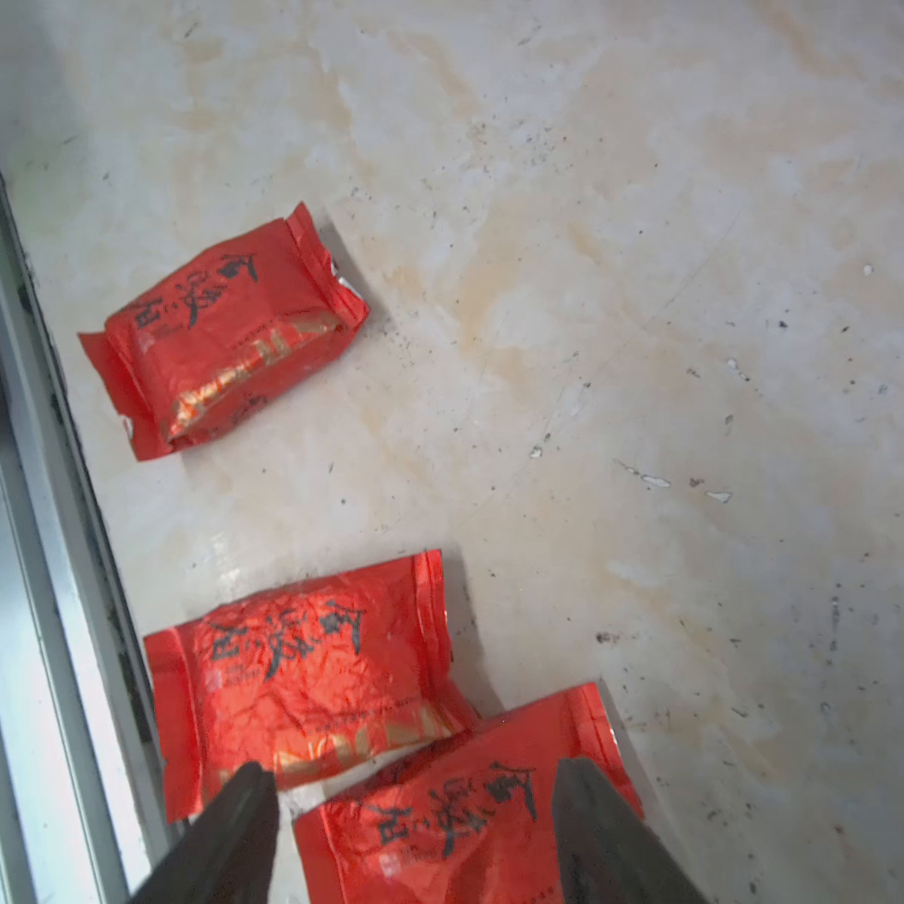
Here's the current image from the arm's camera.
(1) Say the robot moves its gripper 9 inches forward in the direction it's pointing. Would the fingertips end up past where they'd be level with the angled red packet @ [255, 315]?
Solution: yes
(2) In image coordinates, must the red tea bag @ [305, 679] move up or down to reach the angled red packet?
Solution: up
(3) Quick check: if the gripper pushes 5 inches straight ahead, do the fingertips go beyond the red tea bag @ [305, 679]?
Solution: yes
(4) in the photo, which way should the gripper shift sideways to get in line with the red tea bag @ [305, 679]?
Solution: left
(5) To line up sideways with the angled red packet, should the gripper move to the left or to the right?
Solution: left
